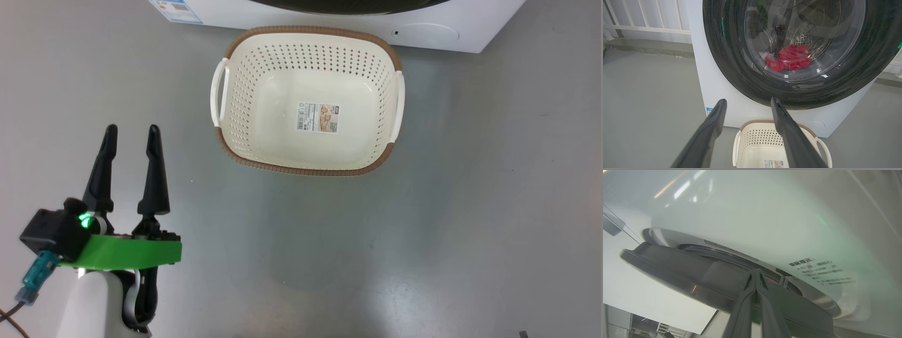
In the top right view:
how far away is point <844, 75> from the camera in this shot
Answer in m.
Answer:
0.309 metres
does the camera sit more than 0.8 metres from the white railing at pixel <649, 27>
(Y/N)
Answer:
Y
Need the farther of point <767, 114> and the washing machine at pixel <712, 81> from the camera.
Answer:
point <767, 114>
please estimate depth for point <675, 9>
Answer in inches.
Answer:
38.2 inches
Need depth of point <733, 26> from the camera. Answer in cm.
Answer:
28.5 centimetres
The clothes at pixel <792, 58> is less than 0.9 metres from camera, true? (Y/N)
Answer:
Y
